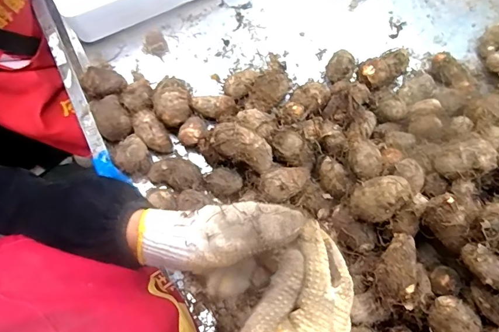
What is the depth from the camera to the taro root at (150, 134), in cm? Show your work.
Opposite edges: (136, 112), (169, 153)
Real size across the line of sight ≈ 7.3 cm
Apparent size = √((169 - 136)² + (153 - 112)²) = 53 px
Focal length ≈ 390 px
Depth = focal length × real size / apparent size = 390 × 7.3 / 53 = 53.7 cm
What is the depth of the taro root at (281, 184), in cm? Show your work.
Opposite edges: (261, 193), (309, 171)
Real size across the line of sight ≈ 6.7 cm
Apparent size = √((309 - 261)² + (193 - 171)²) = 53 px
Depth = focal length × real size / apparent size = 390 × 6.7 / 53 = 49.3 cm
